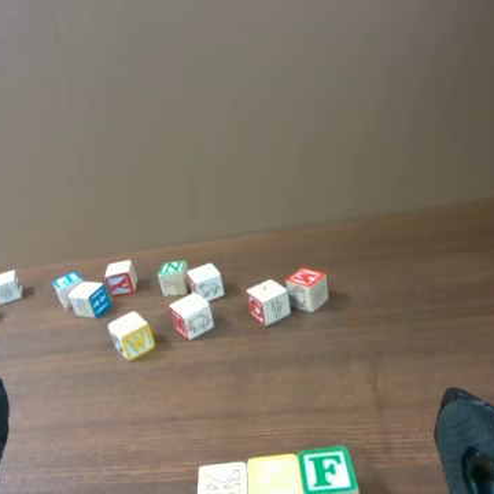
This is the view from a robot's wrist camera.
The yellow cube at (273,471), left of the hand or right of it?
right

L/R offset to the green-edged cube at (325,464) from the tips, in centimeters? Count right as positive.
5.9

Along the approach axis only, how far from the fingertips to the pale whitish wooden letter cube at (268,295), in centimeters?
29.8

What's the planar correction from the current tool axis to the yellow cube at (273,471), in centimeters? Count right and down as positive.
[2.9, 15.3]

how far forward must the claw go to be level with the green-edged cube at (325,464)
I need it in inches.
4.2

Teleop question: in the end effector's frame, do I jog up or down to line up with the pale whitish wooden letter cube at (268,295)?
down

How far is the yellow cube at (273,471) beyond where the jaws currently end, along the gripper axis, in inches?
4.2

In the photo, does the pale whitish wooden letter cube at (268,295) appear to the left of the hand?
No

